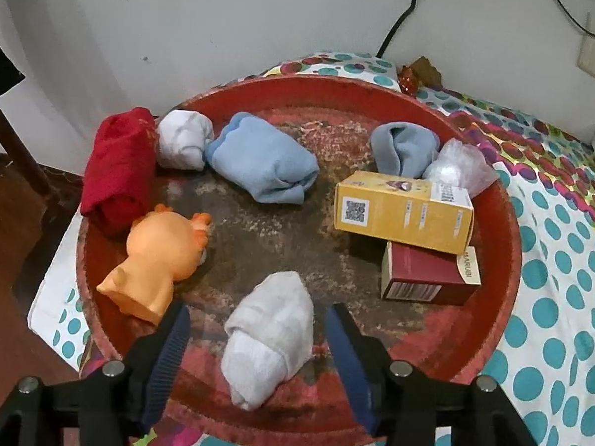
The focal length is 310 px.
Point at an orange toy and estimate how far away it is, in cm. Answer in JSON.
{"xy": [157, 262], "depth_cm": 17.6}
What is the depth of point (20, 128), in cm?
108.8
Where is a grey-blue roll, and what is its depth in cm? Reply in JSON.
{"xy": [403, 147], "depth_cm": 20.6}
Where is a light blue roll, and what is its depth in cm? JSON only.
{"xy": [261, 157], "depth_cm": 21.5}
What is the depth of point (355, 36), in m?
0.352
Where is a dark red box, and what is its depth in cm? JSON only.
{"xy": [425, 277], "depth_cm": 15.7}
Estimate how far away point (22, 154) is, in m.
0.709
